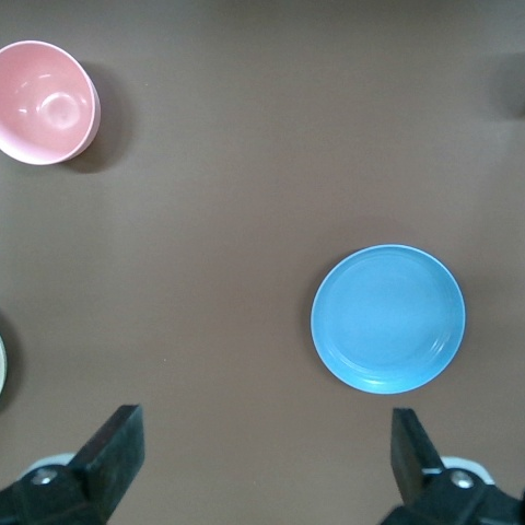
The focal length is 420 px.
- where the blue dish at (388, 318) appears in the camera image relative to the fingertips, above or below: above
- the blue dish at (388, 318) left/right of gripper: right
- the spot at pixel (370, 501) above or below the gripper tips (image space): below
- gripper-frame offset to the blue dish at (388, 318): right by 13.4 cm, down by 5.9 cm and forward by 39.5 cm
